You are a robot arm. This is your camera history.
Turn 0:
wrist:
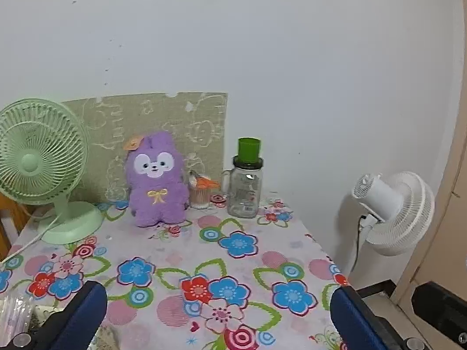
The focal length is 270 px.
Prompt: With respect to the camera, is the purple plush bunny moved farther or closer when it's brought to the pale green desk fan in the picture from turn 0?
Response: Closer.

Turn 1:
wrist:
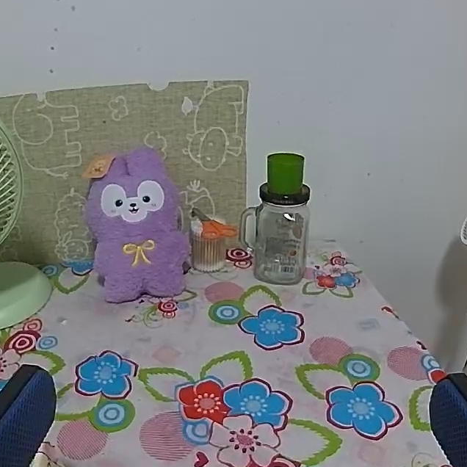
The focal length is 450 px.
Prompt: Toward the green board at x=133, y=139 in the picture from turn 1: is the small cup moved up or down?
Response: Up.

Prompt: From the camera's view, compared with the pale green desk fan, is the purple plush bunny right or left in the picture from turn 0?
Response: Right.

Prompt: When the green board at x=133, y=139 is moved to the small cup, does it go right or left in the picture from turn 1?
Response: Right.

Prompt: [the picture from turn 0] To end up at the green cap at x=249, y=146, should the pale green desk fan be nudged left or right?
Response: Right.

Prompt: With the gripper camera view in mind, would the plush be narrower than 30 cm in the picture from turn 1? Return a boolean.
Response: True

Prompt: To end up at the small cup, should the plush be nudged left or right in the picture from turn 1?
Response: Right.

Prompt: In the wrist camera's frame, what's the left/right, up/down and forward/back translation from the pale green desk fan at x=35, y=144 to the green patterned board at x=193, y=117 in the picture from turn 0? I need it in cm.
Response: 25.8 cm right, 11.9 cm up, 27.3 cm forward.

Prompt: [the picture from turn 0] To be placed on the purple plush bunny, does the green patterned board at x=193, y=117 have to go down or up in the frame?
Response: Down.

